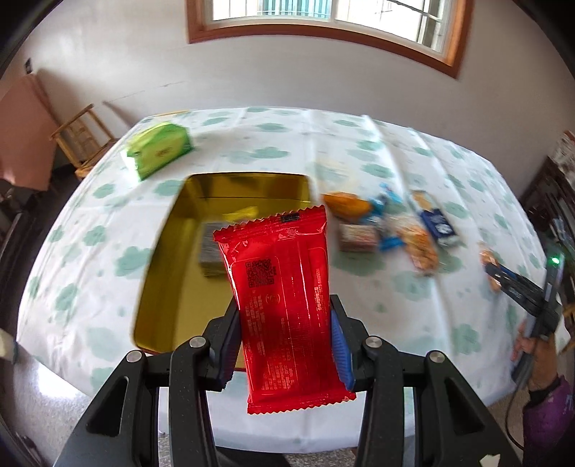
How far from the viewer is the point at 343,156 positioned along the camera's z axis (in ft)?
1.342

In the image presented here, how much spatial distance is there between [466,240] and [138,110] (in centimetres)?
178.2

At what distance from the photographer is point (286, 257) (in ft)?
0.349

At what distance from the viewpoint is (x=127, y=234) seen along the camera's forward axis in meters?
0.281

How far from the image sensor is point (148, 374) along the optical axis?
2.38 inches

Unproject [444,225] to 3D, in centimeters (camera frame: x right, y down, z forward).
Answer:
(26.1, -3.1, 29.8)

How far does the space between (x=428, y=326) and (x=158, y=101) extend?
1.642 m

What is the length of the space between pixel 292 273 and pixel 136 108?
168.2 centimetres

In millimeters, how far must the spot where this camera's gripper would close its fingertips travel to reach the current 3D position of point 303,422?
145

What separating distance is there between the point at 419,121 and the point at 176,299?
1510mm

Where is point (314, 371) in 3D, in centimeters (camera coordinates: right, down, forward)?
(1.4, 6.4, 9.7)

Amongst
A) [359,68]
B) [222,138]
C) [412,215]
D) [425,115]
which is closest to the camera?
[412,215]

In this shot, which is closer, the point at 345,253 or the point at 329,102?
the point at 345,253

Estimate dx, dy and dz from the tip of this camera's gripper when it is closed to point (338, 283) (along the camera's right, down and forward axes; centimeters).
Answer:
(6.2, 1.3, 12.4)

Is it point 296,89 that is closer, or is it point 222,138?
point 222,138

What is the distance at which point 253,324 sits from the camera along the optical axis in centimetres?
10.2

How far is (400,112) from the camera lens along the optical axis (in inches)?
40.62

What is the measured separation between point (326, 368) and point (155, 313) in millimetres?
199

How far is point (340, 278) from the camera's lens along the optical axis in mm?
259

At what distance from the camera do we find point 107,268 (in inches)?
9.66

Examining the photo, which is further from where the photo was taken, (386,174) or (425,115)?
(425,115)

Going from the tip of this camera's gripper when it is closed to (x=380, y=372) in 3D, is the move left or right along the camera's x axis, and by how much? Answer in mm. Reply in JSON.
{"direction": "right", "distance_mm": 31}

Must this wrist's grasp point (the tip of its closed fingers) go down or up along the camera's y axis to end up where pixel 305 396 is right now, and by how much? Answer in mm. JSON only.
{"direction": "down", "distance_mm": 44}

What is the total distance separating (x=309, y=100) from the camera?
1060 millimetres

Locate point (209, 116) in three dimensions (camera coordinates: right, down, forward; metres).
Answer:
(-0.211, -0.349, 0.509)

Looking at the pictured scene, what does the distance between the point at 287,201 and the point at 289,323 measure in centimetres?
24.2

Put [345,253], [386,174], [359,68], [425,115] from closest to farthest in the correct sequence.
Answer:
[345,253]
[386,174]
[359,68]
[425,115]
